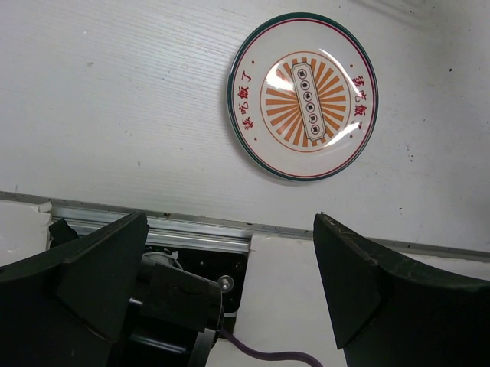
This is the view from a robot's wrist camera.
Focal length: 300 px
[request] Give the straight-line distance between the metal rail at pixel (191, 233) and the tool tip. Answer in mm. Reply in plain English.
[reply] 187 millimeters from the fingertips.
